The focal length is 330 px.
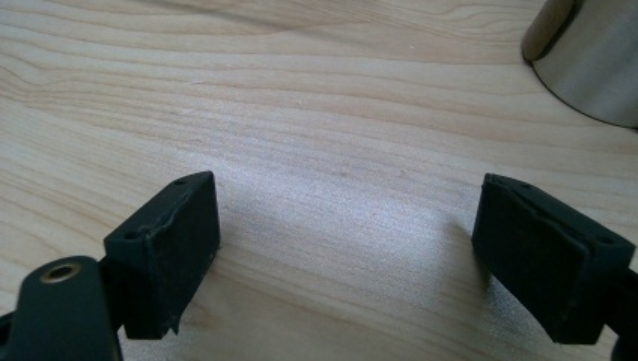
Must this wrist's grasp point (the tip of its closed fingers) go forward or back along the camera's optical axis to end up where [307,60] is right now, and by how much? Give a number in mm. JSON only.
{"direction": "forward", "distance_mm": 24}

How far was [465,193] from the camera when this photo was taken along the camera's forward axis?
4.27 inches

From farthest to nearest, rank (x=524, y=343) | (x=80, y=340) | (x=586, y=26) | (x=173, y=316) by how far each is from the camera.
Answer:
(x=586, y=26) > (x=524, y=343) > (x=173, y=316) > (x=80, y=340)

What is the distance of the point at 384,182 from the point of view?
11.0cm

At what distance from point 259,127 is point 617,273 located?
0.343 feet

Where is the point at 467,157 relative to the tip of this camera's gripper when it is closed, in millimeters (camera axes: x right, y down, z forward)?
(44, -15, 3)

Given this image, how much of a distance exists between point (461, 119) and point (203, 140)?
96 millimetres

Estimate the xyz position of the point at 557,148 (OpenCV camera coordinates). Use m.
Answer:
(0.086, -0.012, 0.117)

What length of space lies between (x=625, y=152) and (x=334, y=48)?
0.115 metres

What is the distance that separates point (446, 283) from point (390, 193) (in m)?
0.032

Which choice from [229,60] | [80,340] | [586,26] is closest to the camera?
[80,340]

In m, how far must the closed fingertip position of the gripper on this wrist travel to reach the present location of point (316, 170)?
0.014

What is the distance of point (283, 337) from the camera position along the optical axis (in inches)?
3.50

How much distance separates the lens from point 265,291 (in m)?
0.095

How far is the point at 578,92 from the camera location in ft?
0.393

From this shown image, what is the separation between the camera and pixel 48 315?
0.048m

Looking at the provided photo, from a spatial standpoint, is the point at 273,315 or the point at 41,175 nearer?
the point at 273,315

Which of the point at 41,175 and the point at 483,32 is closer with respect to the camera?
the point at 41,175

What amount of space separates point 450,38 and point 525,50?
30 millimetres

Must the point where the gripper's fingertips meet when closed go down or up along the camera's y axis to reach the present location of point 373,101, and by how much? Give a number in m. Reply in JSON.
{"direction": "up", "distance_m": 0.037}

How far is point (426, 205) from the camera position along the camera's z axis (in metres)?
0.107

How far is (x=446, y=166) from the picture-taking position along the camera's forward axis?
113 millimetres

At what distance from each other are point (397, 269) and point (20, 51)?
6.98 inches

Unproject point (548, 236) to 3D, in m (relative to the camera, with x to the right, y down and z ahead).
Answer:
(0.045, 0.011, 0.064)

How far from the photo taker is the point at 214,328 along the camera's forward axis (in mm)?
90

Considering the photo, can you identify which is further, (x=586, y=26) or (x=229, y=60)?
(x=229, y=60)

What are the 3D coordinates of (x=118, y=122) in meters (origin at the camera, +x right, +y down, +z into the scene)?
(-0.075, -0.022, 0.122)
